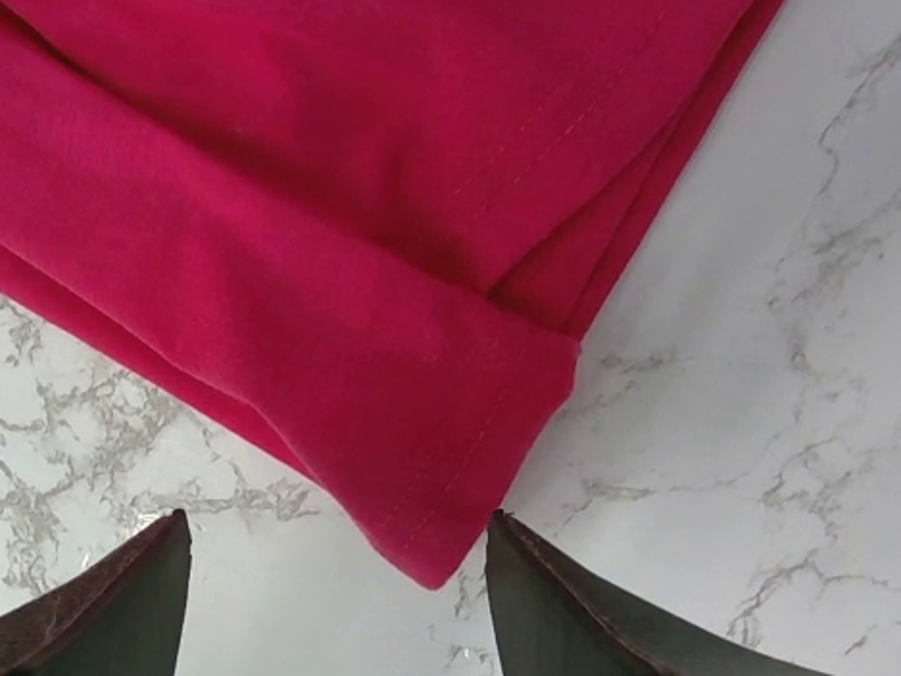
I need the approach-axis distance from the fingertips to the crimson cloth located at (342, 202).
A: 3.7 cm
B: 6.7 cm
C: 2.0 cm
B
